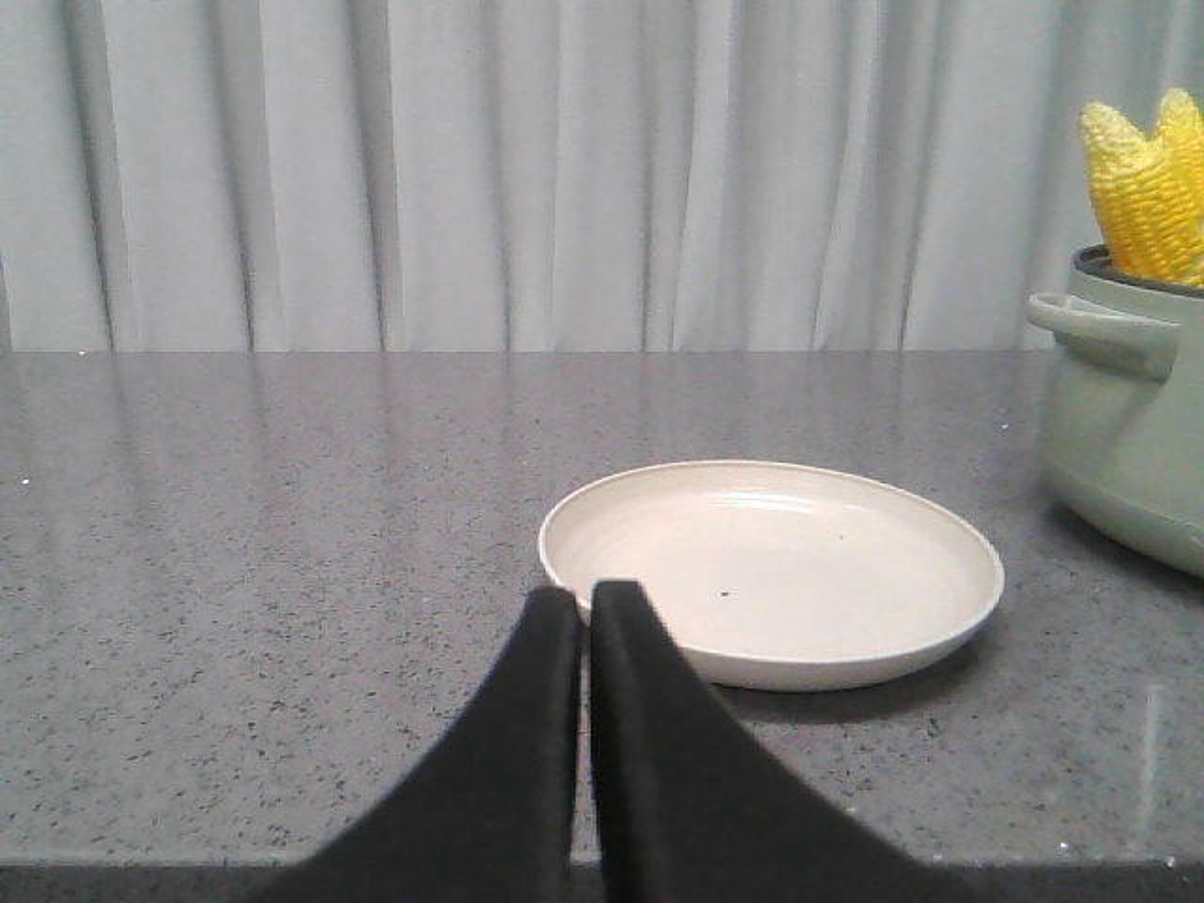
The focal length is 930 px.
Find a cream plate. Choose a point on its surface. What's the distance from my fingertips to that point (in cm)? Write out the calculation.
Where the fingertips would meet: at (581, 643), depth ≈ 12.0 cm
Cream plate: at (792, 574), depth ≈ 41.8 cm
Ahead = object depth - fingertip depth = 41.8 - 12.0 = 29.8 cm
Right of the fingertips ≈ 9.5 cm
Down from the fingertips ≈ 4.3 cm
Straight-line distance = √(ahead² + right² + down²) = √(29.8² + 9.5² + 4.3²) = 31.6 cm
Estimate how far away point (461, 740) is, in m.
0.080
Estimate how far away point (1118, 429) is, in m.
0.421
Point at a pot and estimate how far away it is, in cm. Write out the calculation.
Location: (1122, 424)
Edge pixels: (1115, 269), (1115, 537)
Size in the image = 537 - 269 = 268 px
Actual size ≈ 12.2 cm
Depth = focal length · actual size / size in the image = 930 · 12.2 / 268 = 42.3 cm
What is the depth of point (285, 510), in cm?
51.3
